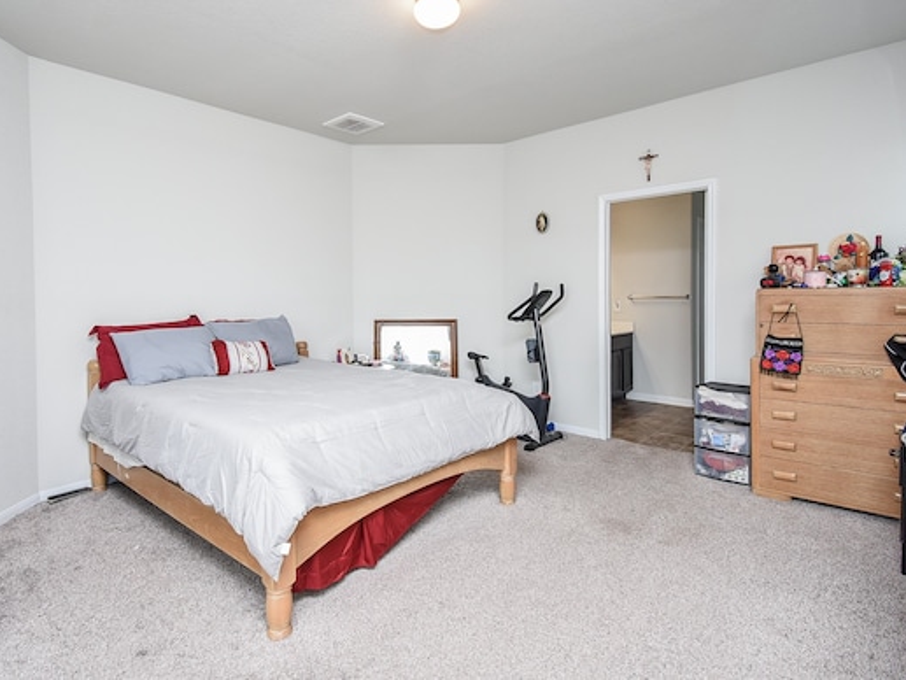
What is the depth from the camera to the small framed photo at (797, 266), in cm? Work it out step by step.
Edge pixels: (770, 262), (818, 262)
True size across the line of sight: about 29.7 cm
Size in the image = 818 - 770 = 48 px
Focal length: about 510 px
Distance = focal length * true size / size in the image = 510 * 29.7 / 48 = 315.6 cm
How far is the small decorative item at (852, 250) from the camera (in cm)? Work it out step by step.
Edge pixels: (828, 250), (870, 250)
True size across the line of sight: about 24.6 cm
Size in the image = 870 - 828 = 42 px
Distance = focal length * true size / size in the image = 510 * 24.6 / 42 = 298.7 cm
